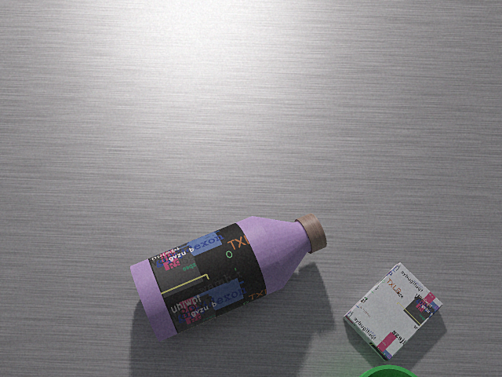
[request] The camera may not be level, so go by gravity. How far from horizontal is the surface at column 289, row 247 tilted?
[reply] 36°.
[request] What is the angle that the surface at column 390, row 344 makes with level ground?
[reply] 0°.
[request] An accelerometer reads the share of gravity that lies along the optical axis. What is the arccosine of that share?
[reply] 21°.
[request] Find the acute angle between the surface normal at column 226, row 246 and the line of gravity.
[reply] 20°.
